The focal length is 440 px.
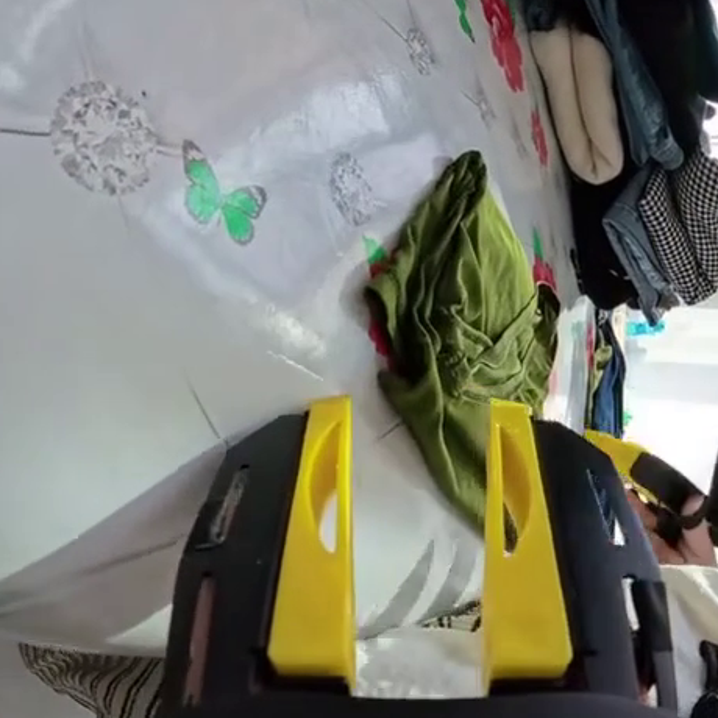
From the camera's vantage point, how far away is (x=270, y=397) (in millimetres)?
142

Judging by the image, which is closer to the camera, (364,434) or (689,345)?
(364,434)

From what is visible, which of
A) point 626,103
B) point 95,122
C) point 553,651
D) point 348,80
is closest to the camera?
point 553,651

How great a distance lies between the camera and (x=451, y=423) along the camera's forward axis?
0.735 ft

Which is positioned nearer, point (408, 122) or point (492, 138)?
point (408, 122)

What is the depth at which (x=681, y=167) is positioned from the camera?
0.51 m

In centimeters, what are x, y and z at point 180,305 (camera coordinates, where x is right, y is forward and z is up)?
(-4.8, 11.4, 1.5)

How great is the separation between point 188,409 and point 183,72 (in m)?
0.10

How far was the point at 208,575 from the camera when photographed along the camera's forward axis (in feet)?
0.24

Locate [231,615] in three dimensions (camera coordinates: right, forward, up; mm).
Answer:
(-23, 66, -43)

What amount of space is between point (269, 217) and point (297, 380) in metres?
0.06

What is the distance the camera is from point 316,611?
0.218 ft

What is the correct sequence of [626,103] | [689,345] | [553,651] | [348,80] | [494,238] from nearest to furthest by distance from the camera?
[553,651], [348,80], [494,238], [626,103], [689,345]

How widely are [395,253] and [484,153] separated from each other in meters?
0.17

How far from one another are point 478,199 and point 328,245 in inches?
5.04

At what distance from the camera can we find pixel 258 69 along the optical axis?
0.14 metres

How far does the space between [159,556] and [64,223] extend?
3.31 inches

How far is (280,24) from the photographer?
5.55 inches

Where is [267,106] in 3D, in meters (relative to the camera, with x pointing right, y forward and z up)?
(-0.034, 0.140, 0.087)

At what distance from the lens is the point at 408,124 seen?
220mm

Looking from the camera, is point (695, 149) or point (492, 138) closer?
point (492, 138)

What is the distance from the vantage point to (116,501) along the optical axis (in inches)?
3.76

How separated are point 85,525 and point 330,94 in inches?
6.86
